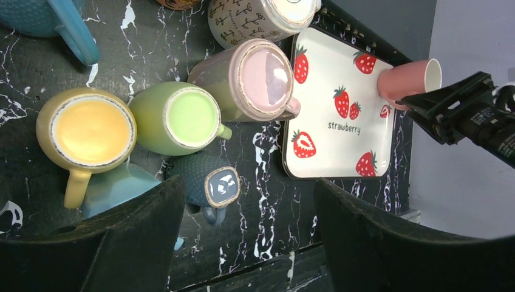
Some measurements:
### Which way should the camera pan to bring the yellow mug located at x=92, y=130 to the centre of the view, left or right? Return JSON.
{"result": "left"}

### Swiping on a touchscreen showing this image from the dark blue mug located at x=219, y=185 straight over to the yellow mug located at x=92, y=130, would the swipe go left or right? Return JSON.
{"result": "left"}

